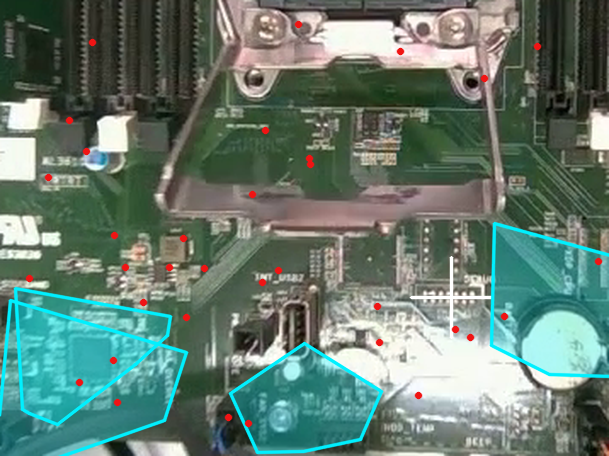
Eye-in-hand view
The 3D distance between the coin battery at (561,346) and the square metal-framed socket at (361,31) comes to 9.3 centimeters.
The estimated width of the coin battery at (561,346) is 2.3 centimeters.
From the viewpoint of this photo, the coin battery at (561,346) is 16.8 centimeters away.
